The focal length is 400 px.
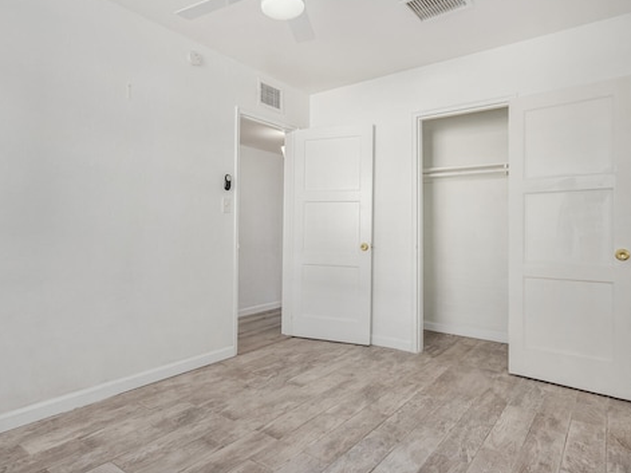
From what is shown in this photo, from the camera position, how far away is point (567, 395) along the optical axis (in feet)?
9.51

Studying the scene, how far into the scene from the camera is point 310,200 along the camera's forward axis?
13.6 feet

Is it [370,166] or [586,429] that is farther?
[370,166]

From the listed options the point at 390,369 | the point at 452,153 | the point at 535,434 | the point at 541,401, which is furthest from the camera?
the point at 452,153

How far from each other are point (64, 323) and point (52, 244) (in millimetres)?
492

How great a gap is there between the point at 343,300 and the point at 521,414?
70.7 inches

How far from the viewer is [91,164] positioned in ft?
8.11

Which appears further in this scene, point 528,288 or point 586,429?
point 528,288

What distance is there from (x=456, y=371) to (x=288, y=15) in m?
2.87

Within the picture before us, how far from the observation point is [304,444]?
2126mm

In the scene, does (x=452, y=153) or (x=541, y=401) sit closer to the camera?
(x=541, y=401)

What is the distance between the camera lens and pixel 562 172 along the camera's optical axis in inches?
119

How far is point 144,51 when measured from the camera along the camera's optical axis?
275 cm

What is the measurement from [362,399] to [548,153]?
2242 mm

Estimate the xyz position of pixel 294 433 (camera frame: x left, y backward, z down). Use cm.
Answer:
(13, -223, 108)

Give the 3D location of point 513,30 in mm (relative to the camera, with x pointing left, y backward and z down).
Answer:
(-1486, -3077, -1563)

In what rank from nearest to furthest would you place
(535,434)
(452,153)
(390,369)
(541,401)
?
(535,434) → (541,401) → (390,369) → (452,153)

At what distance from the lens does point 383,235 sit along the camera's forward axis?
13.0 ft

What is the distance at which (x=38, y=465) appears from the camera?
1.83 metres

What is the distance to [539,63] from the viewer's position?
3.23m

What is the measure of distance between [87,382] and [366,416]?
5.80ft

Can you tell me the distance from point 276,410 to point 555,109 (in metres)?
2.90

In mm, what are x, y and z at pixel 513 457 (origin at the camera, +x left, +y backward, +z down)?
(-975, -2100, 1093)
